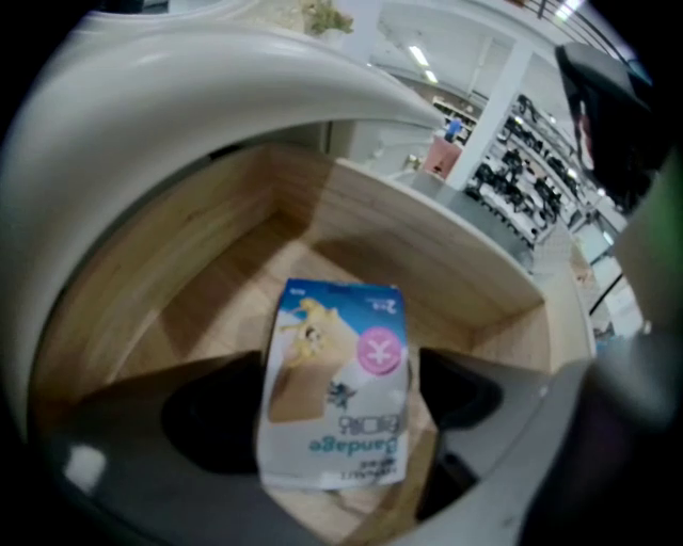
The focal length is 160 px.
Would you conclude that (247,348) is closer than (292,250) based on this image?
Yes

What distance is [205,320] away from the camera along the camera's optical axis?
10.2 centimetres

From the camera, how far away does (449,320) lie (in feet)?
0.420

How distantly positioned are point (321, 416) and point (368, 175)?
143 mm

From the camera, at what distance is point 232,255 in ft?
0.444

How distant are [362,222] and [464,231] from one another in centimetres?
6.8

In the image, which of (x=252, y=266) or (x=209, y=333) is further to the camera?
(x=252, y=266)

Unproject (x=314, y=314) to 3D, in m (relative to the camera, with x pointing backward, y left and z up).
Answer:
(-0.094, 0.016, -0.023)

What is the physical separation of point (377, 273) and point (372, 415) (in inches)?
4.13

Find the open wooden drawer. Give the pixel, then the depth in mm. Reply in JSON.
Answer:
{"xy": [215, 289], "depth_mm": 116}

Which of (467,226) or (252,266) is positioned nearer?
(467,226)

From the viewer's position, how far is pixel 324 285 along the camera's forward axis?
4.21 inches

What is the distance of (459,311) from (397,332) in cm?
7.1

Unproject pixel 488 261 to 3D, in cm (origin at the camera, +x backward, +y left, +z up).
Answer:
(-8.0, -9.2, 0.8)

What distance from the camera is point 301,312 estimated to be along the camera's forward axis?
0.101 meters

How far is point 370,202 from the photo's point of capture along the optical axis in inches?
3.95

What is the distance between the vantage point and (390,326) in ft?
0.305

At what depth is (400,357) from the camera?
0.282 feet

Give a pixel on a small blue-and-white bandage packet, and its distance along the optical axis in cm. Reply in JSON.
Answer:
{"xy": [336, 385], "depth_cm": 9.3}
